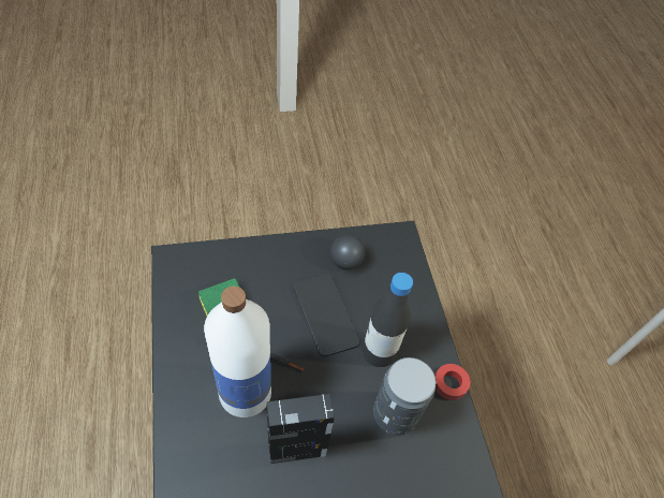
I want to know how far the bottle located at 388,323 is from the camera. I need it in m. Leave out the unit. 0.892
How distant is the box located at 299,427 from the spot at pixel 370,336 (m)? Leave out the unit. 0.227
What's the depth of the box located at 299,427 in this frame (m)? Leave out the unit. 0.776
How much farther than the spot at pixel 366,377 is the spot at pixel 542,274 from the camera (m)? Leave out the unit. 1.209
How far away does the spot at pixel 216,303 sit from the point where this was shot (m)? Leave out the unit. 1.027
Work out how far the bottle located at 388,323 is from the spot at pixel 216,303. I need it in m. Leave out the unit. 0.325
